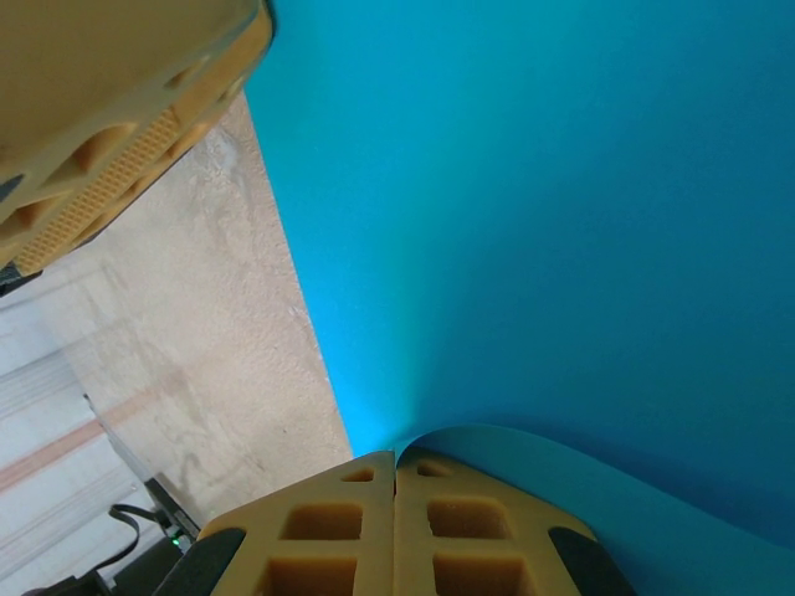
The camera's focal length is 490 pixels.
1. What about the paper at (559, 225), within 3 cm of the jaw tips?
No.
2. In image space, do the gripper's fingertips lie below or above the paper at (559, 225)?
Below.
